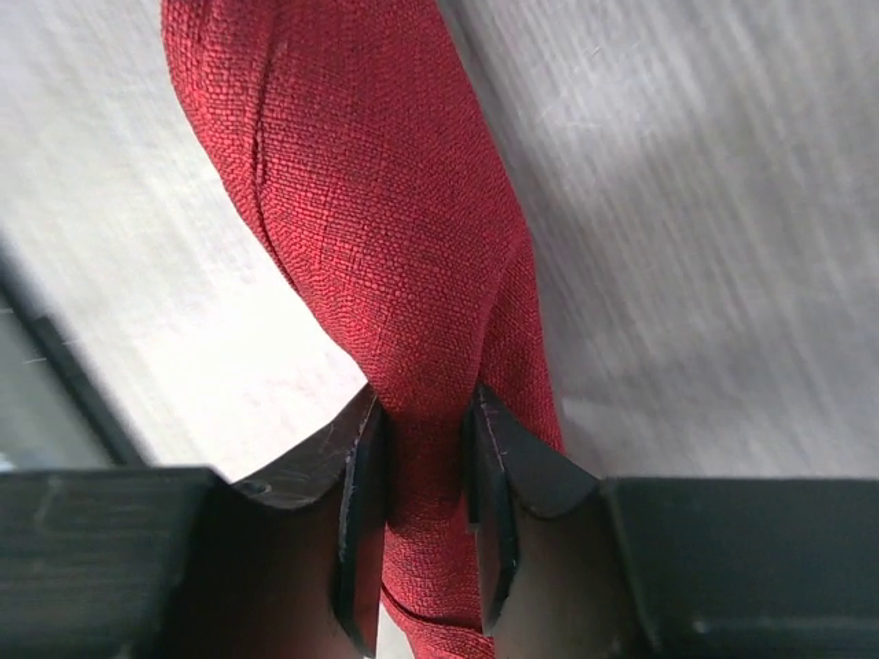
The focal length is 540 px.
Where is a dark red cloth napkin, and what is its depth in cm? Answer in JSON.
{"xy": [334, 113], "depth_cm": 9.5}
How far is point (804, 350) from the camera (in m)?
0.118
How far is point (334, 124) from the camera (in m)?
0.095
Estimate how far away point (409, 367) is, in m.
0.110
